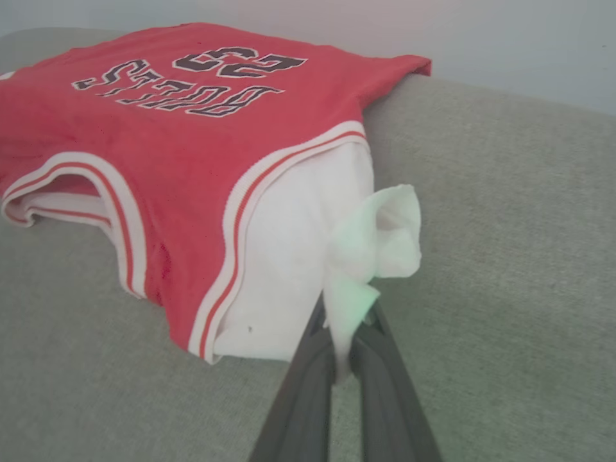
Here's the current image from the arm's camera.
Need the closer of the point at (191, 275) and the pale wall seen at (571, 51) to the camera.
the point at (191, 275)

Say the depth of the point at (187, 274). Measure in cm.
17.3 centimeters

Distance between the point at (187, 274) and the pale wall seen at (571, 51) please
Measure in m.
0.437 meters

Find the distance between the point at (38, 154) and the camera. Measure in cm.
25.1 centimeters

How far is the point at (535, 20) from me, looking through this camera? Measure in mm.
304 millimeters

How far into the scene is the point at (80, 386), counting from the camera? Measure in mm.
215 millimeters

